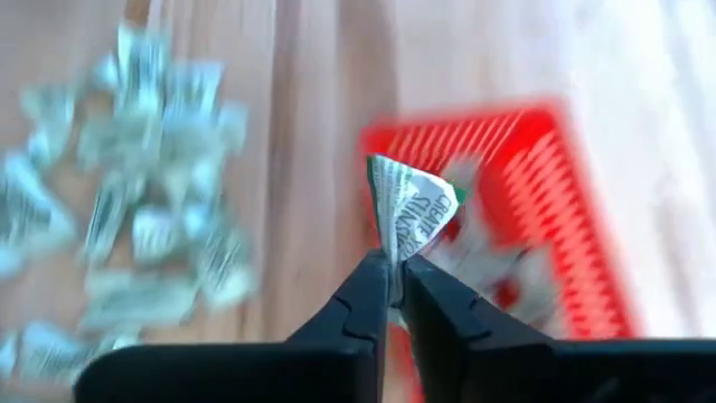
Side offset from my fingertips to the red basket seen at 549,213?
9.4 cm to the right
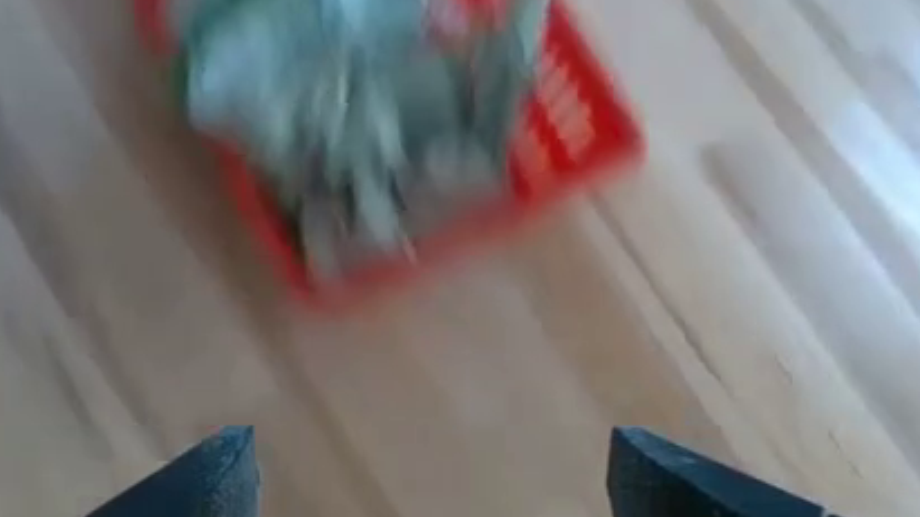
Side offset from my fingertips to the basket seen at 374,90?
1.0 cm to the left
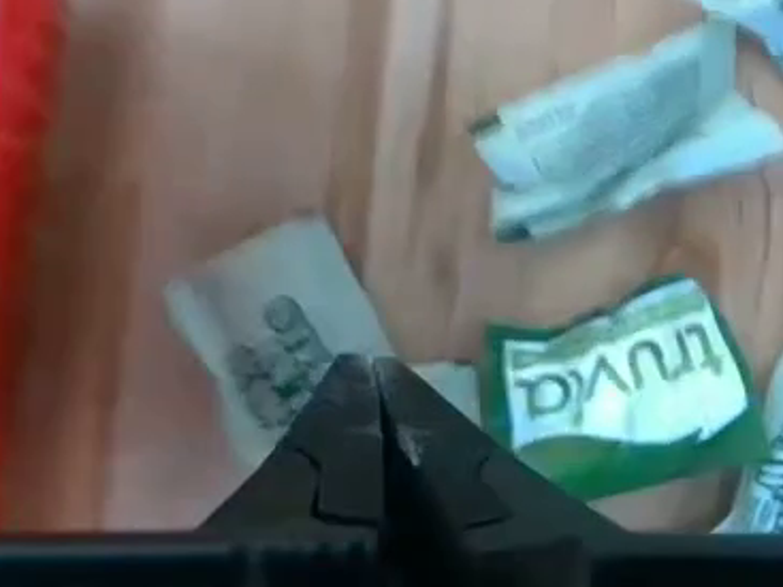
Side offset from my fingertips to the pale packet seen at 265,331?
2.0 cm to the left
